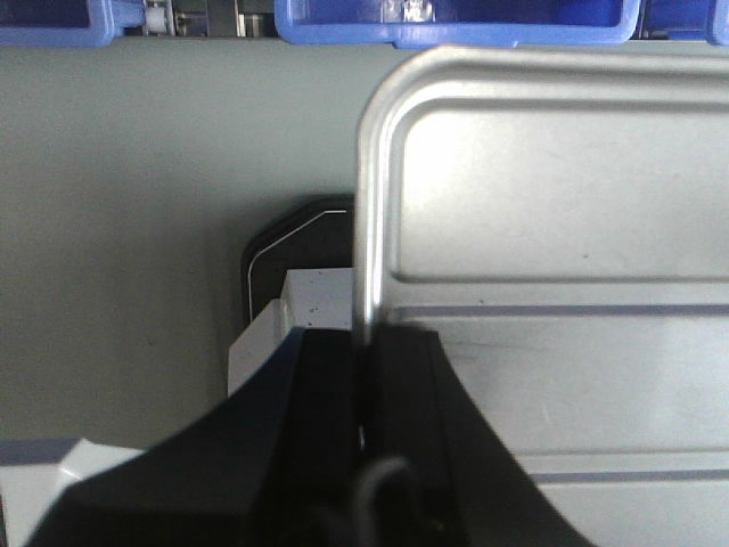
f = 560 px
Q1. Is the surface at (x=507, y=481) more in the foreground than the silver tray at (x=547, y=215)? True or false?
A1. true

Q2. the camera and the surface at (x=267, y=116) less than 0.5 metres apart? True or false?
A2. false

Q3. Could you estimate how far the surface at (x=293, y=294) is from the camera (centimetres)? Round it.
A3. approximately 94 centimetres

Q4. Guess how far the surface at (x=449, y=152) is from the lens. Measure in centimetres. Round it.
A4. approximately 11 centimetres

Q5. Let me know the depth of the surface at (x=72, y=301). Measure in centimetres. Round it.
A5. approximately 95 centimetres

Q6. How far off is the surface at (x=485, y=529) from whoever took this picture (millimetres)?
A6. approximately 63 millimetres

